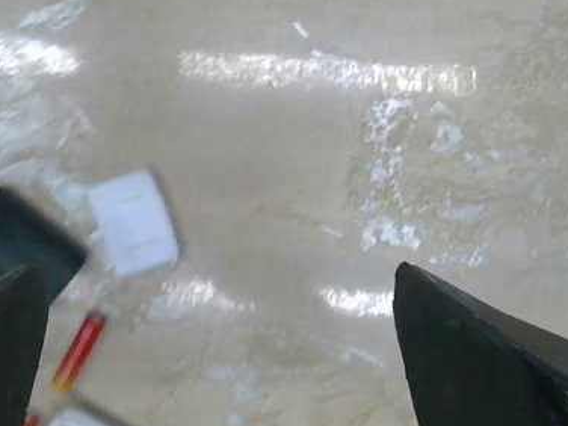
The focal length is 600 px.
(1) Judging by the image, how wide do you think the white plate is, in cm?
Solution: 3.7
(2) Give me the range from the camera to the white plate. Measure in cm.
Solution: 29.8
